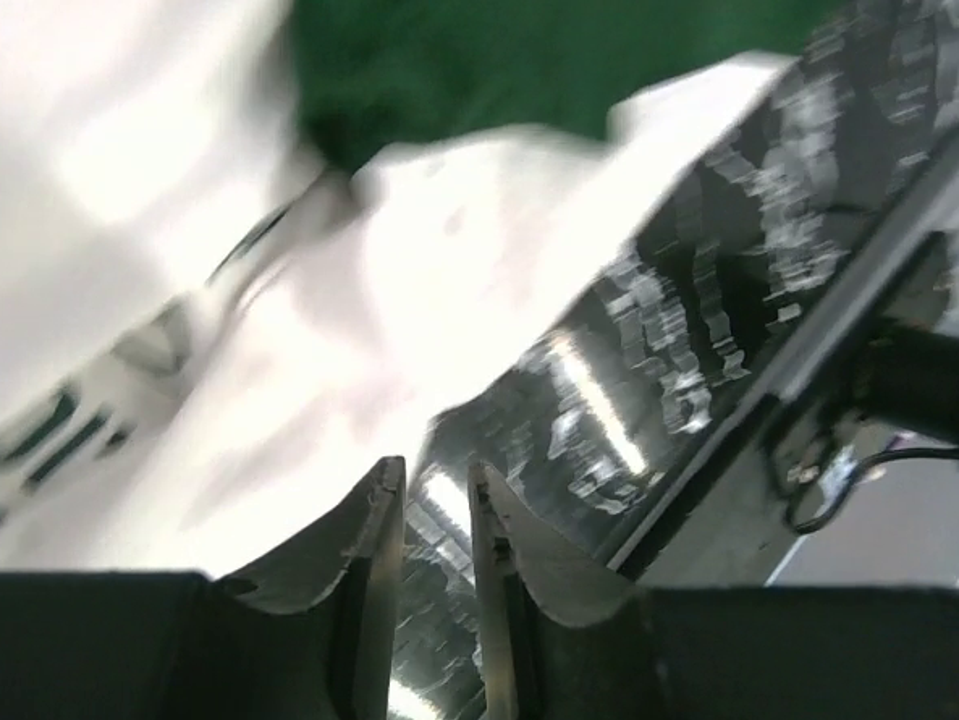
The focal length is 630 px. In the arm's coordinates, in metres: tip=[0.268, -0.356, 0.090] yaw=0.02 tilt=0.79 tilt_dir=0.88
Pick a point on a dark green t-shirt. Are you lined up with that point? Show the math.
Dark green t-shirt: at (393, 72)
Where the gripper would land if it went straight down: (325, 402)
Gap right in the image ≈ 0.017 m
Gap up in the image ≈ 0.096 m
Image right, in the arm's axes = (cos(yaw), sin(yaw)) = (cos(0.02), sin(0.02)) = (1.000, 0.020)
Image up, in the arm's axes = (-sin(yaw), cos(yaw)) = (-0.020, 1.000)
Move = gap right × image right + gap up × image up = 0.017 × (1.000, 0.020) + 0.096 × (-0.020, 1.000) = (0.015, 0.096) m
New position = tip + move = (0.268, -0.356) + (0.015, 0.096) = (0.283, -0.260) m
Length of the move = √(0.015² + 0.096²) = 0.097 m
Lined up (within 0.02 m)? 0.097 ≥ 0.02, so no
